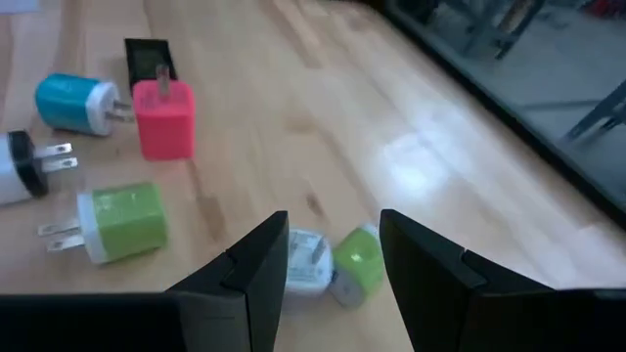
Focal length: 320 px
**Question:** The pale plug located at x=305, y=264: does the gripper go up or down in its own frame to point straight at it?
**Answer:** down

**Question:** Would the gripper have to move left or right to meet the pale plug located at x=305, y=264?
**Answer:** left

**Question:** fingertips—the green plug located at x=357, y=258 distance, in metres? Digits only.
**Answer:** 0.058

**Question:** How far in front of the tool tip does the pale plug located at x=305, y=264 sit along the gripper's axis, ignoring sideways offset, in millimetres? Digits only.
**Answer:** 25

